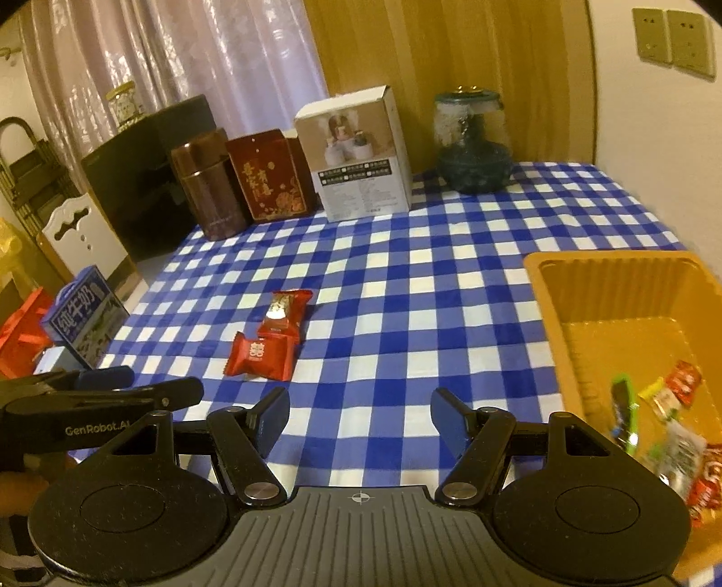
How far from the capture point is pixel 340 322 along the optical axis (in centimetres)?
35.7

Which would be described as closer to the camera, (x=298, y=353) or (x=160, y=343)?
(x=298, y=353)

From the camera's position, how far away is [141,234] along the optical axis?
803mm

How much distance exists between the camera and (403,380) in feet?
0.935

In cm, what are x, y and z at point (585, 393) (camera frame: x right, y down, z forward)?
(18.4, 6.5, 22.4)

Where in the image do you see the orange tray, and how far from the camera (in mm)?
(609, 263), 239 mm

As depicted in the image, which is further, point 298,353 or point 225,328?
point 225,328

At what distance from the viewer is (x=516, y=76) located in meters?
0.436

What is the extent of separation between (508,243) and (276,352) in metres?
0.303

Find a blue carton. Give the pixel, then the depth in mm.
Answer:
[85,319], 686 mm

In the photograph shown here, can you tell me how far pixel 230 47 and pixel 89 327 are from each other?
1220 mm

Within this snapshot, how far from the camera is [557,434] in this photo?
0.237 ft

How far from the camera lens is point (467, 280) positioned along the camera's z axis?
0.357 meters

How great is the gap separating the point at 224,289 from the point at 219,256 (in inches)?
4.27

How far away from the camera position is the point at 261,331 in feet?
1.163

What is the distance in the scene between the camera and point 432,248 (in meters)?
0.415

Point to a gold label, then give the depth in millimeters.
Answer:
(285, 309), 353 millimeters

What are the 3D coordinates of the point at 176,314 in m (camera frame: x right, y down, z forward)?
(-0.264, 0.002, 0.440)

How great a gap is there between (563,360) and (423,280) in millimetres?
208

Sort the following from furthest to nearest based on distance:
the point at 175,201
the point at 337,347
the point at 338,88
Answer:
the point at 175,201
the point at 338,88
the point at 337,347
